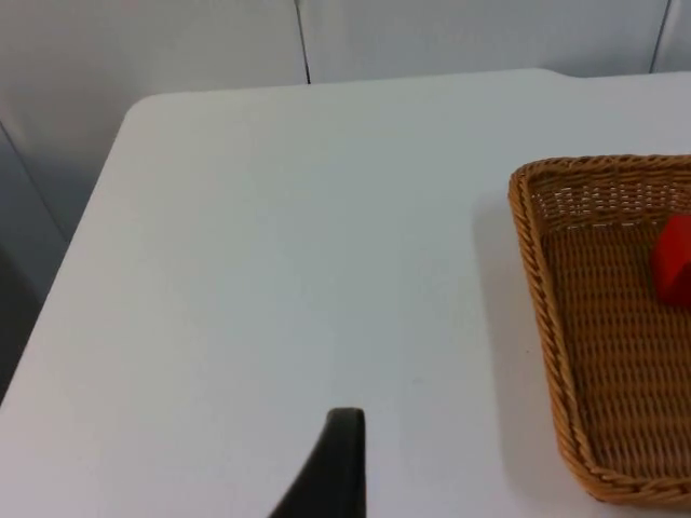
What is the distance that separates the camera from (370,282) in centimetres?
56.1

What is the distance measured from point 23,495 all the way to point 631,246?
49.5 centimetres

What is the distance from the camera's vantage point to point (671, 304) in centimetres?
50.4

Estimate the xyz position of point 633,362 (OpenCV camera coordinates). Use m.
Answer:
(0.202, 0.065, 0.475)

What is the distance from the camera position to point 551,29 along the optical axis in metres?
0.737

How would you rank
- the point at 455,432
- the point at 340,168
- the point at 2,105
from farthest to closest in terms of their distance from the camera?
the point at 2,105 > the point at 340,168 > the point at 455,432

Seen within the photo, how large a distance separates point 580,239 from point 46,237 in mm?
749

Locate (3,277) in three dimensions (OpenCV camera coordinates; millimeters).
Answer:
(-530, 10, 1026)

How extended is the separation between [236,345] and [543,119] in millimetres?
408

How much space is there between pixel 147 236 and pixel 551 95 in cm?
45.4

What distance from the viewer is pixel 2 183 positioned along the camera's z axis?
2.918 feet

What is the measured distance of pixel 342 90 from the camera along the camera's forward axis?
77.1 cm

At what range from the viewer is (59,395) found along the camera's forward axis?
50.5cm

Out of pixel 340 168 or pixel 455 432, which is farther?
pixel 340 168

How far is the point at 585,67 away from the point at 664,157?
0.264 meters

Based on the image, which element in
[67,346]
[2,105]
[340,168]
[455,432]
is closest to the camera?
[455,432]

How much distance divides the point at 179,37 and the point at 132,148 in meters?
0.136

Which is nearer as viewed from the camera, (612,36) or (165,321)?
(165,321)

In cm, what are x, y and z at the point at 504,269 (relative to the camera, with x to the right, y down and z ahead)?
(13.1, -0.2, 56.0)

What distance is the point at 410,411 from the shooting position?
1.556 feet

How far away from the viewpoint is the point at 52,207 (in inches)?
36.29

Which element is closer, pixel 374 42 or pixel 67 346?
pixel 67 346

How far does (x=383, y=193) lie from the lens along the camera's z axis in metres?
0.639
